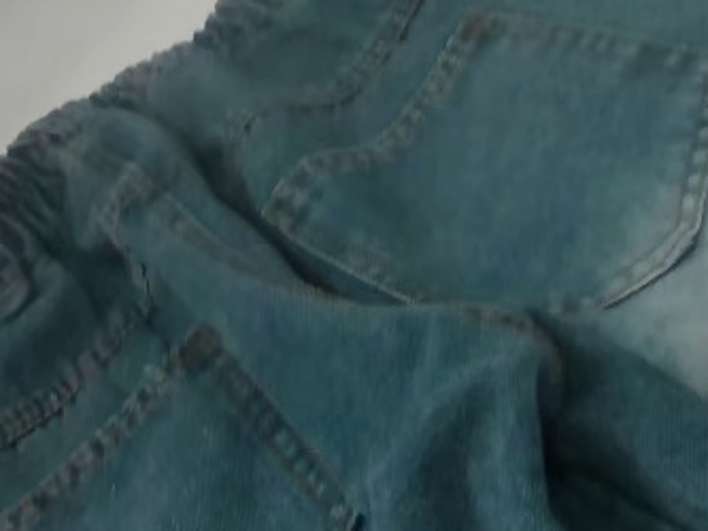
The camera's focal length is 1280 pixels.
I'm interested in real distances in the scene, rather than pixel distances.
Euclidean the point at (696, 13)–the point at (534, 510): 6.8 inches
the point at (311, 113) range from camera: 17.5 inches
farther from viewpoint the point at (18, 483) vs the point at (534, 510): the point at (18, 483)
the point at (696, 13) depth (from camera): 14.7 inches
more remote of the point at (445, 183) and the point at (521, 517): the point at (445, 183)
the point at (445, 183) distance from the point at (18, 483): 6.7 inches
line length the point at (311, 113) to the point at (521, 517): 8.2 inches
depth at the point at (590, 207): 14.0 inches
